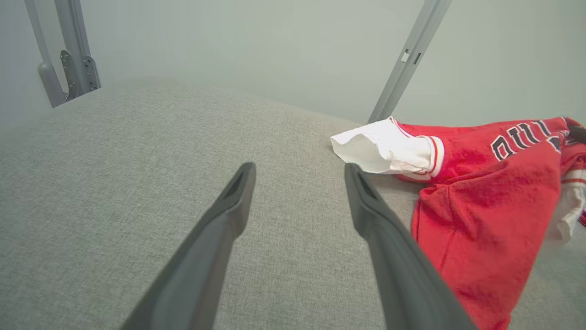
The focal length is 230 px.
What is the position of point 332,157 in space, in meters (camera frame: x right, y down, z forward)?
(0.054, 0.001, 0.301)

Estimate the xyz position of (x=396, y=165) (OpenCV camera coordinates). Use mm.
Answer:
(125, 9, 266)

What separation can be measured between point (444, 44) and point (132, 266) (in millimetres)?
823

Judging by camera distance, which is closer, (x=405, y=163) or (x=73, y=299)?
(x=73, y=299)

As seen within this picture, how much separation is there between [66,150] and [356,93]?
686 millimetres

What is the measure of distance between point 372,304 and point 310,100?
0.635 meters

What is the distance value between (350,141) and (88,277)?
28.2cm

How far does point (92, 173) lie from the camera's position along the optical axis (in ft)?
0.649

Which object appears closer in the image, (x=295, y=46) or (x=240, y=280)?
(x=240, y=280)

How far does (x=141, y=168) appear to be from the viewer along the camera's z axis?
0.215 m

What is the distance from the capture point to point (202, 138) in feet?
0.885

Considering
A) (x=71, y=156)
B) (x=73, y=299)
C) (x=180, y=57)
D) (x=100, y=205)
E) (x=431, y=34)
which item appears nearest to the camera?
(x=73, y=299)

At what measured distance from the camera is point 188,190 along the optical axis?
0.207 m

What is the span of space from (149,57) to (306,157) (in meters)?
0.663

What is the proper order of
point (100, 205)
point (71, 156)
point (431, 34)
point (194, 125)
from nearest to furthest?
point (100, 205) → point (71, 156) → point (194, 125) → point (431, 34)

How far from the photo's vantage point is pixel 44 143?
0.213m

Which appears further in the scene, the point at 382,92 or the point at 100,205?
the point at 382,92

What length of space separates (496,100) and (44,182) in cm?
103.5

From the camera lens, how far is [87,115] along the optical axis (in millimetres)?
261

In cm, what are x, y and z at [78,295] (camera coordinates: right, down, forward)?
(-13.6, 8.8, 13.2)

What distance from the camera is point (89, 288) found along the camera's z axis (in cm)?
13.6

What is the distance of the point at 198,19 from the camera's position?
1.978ft

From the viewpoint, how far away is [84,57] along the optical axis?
653 millimetres
